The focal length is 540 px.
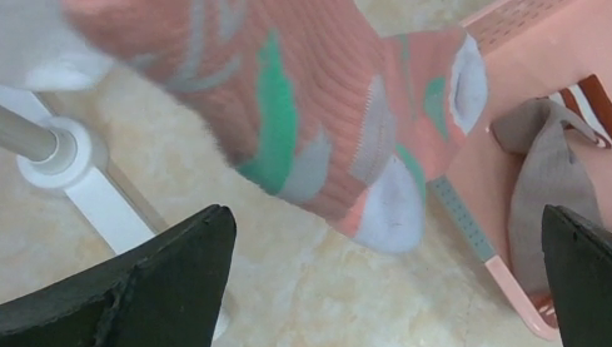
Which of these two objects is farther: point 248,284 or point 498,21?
point 248,284

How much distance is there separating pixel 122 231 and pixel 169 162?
0.213 feet

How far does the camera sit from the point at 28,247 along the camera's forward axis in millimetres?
453

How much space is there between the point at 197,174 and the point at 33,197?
129 millimetres

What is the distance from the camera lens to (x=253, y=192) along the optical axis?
1.451ft

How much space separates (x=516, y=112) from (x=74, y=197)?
34.3cm

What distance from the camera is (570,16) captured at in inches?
17.24

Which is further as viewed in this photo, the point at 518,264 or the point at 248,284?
the point at 248,284

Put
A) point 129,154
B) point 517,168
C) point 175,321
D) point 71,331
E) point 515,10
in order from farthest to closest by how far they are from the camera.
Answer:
point 129,154, point 517,168, point 515,10, point 175,321, point 71,331

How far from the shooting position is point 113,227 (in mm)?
426

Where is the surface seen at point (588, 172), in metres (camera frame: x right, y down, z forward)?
(0.229, 0.000, 0.411)

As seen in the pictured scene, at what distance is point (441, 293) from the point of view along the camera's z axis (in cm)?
40.9

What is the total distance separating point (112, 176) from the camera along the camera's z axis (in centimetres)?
45.6

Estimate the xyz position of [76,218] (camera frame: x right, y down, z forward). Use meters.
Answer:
(-0.177, 0.035, 0.453)

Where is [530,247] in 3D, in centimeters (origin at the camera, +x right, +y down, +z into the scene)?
(16.9, 5.6, 39.2)

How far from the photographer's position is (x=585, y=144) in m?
0.415

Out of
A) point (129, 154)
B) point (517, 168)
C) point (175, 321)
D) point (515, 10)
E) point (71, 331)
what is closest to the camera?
point (71, 331)

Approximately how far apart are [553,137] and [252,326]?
26.4 cm

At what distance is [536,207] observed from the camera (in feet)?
1.275

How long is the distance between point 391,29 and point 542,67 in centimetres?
13.3

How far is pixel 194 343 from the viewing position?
0.414 ft

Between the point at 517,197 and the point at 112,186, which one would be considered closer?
the point at 517,197

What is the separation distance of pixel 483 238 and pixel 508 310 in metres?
0.103
